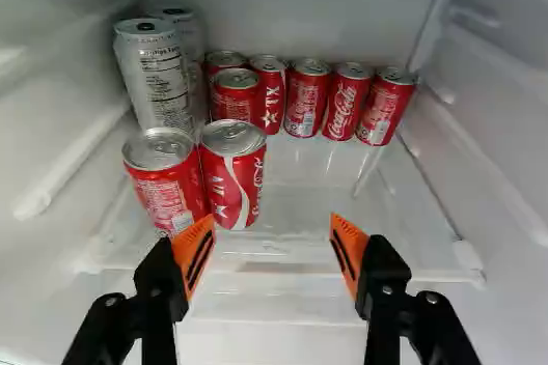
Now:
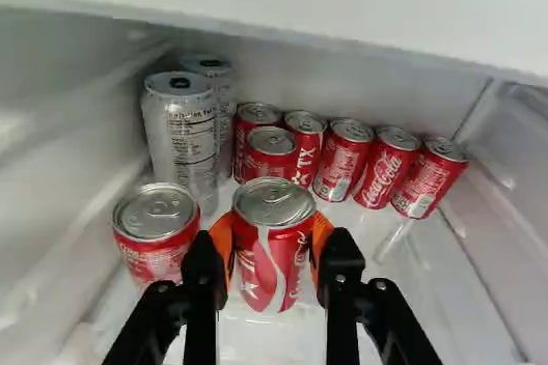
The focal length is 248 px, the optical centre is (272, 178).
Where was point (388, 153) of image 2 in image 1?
[344, 84]
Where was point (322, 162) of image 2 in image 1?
[288, 99]
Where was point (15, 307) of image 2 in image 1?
[34, 203]
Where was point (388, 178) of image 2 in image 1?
[348, 109]
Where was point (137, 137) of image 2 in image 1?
[116, 80]
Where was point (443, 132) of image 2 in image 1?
[396, 63]
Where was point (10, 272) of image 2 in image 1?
[27, 176]
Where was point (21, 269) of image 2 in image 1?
[34, 175]
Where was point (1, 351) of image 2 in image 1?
[27, 238]
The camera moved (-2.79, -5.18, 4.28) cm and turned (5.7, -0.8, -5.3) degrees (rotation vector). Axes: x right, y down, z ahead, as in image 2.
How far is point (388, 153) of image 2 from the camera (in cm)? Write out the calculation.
Match in image 1: (344, 84)
Lens distortion: small
Corrected for the turn = (344, 84) rotated by (-5.7, 0.8, 5.3) degrees = (353, 118)
Disparity in x = 353 − 388 = -35 px
Pixels from centre = 353 − 272 = 81 px
Depth = (focal length × move right − pixels from centre × move ahead) ÷ disparity = (248 × (-2.79) − 81 × 4.28) ÷ (-35) = (-691.92 − 346.68) ÷ (-35) = -1038.6 ÷ (-35) = 29.7 cm
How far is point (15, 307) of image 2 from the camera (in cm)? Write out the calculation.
Match in image 1: (34, 203)
Lens distortion: too large to triangulate
Depth ≈ 13.4 cm
